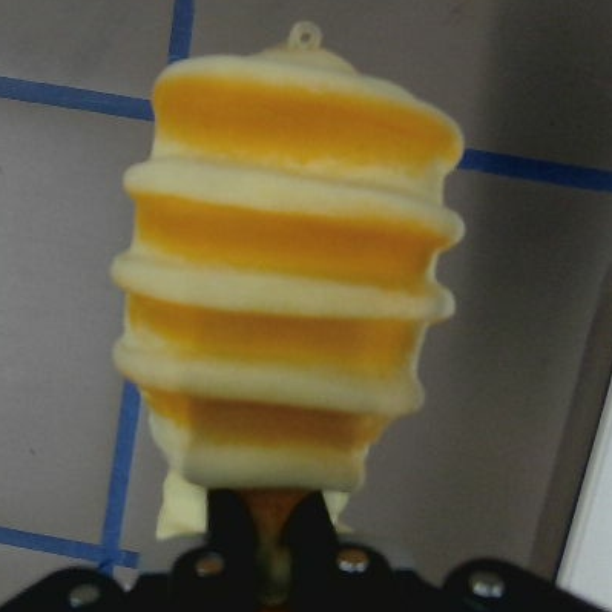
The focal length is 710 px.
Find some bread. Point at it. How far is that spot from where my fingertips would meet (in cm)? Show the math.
Where the fingertips would meet: pixel (259, 505), depth ~ 16.0 cm
Bread: pixel (281, 278), depth ~ 12.4 cm
Ahead = object depth - fingertip depth = 12.4 - 16.0 = -3.6 cm
Right of the fingertips ~ 0.1 cm
Down from the fingertips ~ -5.2 cm
Distance = sqrt(ahead**2 + right**2 + down**2) = sqrt((-3.6)**2 + 0.1**2 + (-5.2)**2) = 6.3 cm
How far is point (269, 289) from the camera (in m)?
0.123
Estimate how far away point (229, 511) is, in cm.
13.4
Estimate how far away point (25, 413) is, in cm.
37.8
